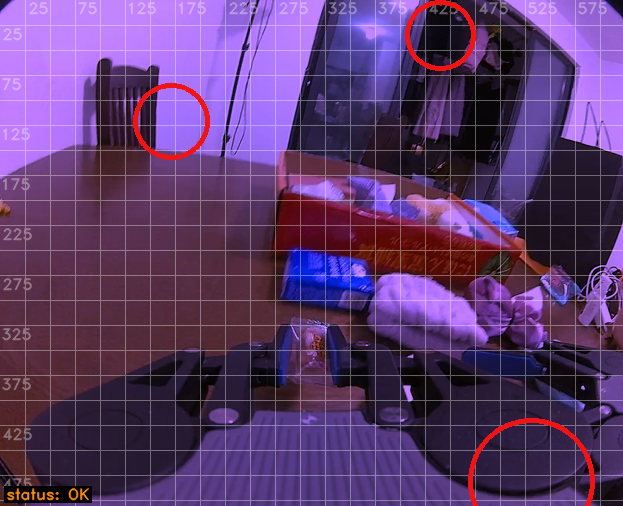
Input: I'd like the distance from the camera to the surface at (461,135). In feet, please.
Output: 9.1 ft
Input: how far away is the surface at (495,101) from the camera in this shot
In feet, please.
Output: 8.2 ft
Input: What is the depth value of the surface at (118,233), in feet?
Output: 0.8 ft
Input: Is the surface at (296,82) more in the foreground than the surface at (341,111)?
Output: yes
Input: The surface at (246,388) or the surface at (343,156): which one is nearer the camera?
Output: the surface at (246,388)
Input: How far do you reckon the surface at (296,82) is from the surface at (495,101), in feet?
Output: 8.4 ft
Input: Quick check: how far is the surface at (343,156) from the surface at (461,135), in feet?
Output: 5.9 ft
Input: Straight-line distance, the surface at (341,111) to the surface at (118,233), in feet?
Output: 6.1 ft
